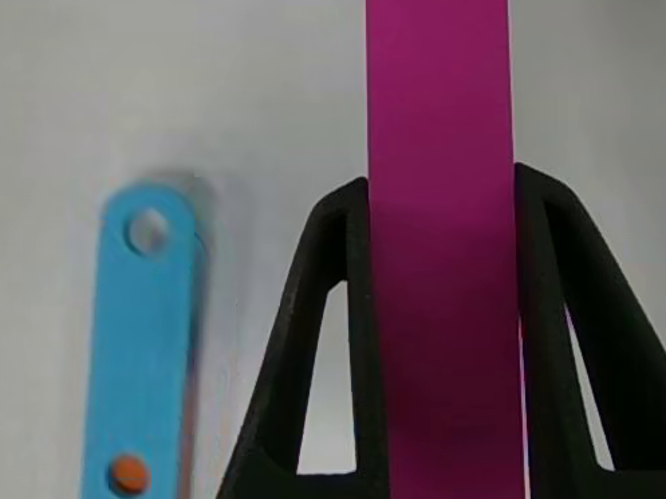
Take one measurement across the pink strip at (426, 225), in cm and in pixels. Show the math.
Real span ≈ 2.0 cm
Edges: (371, 228), (515, 222)
Span in pixels = sqrt((515 - 371)^2 + (228 - 222)^2) = 144 px
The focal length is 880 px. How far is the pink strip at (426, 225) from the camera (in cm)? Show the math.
Depth = focal length * real span / span in pixels = 880 * 2.0 / 144 = 12.2 cm
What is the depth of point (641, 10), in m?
0.175
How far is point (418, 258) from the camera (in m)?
0.122
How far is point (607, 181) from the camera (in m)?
0.176
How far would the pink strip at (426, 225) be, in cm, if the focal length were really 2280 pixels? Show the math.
Depth = focal length * real span / span in pixels = 2280 * 2.0 / 144 = 31.7 cm
